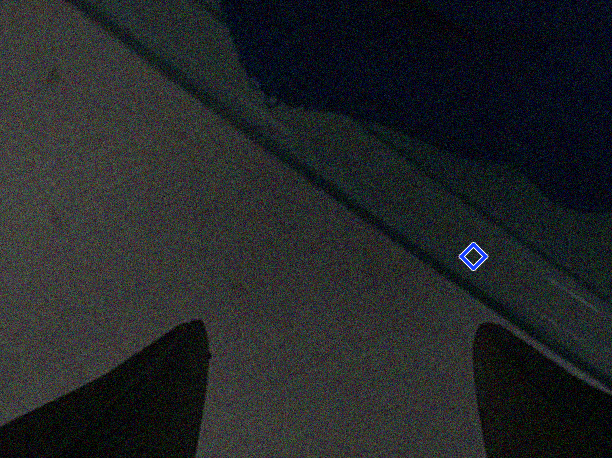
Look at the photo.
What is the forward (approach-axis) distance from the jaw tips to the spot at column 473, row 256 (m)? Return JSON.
{"answer_m": 0.053}
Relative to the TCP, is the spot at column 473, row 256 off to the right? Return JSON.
{"answer": true}
